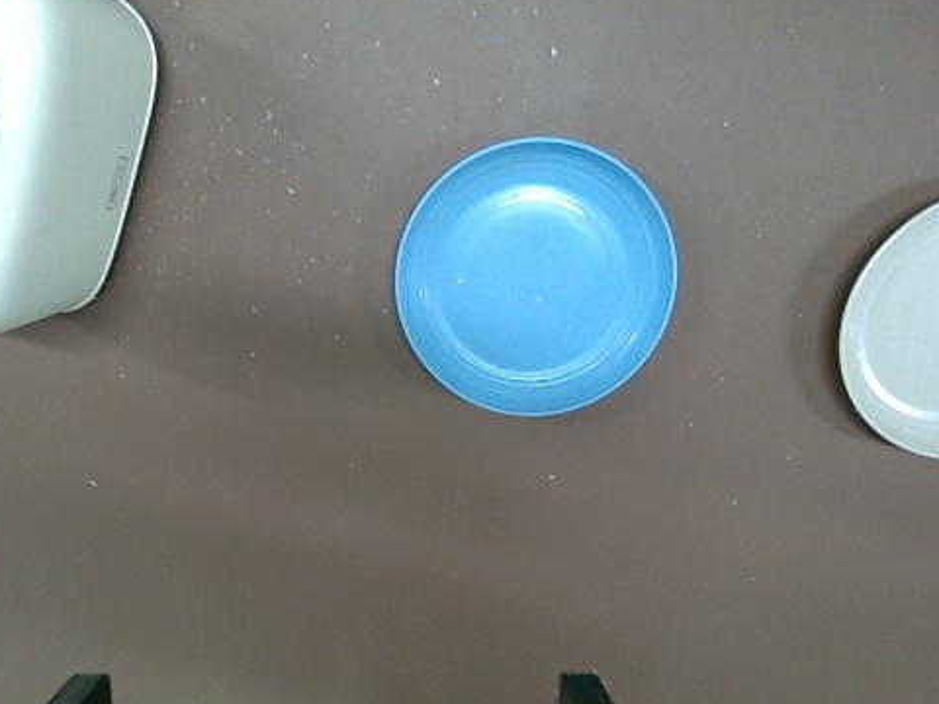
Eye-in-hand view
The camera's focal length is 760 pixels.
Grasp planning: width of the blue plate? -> 19.9 centimeters
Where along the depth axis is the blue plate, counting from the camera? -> 54.9 centimeters
